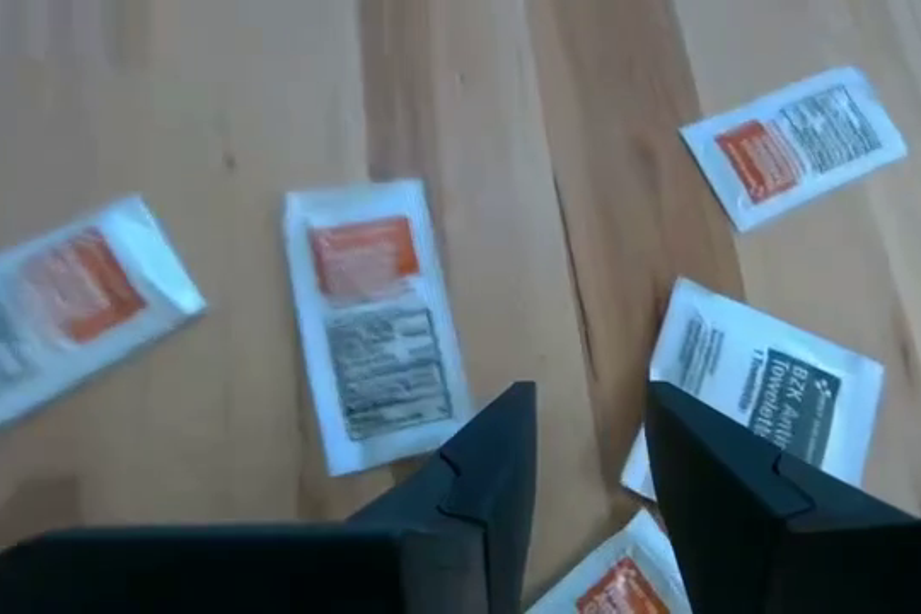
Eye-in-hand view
To narrow the gripper's gap from the orange-printed packet at pixel (374, 324), is a move to the left or to the right needed?
=> left
Moving the orange-printed packet at pixel (374, 324) toward the dark-printed packet at pixel (766, 393): is that a move to the left or to the right in this view?
=> right
